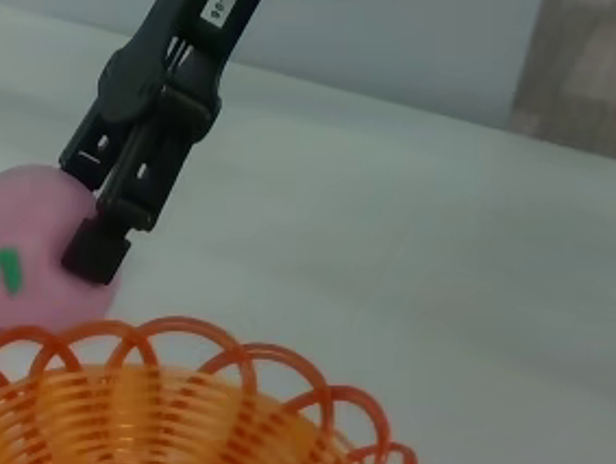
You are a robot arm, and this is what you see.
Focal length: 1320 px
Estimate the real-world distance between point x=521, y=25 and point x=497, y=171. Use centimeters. 11.4 cm.
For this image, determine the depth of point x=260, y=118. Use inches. 28.6 in.
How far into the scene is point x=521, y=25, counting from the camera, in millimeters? 789 mm.
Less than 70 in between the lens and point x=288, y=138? Yep.
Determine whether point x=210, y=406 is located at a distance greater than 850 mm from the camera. Nope.
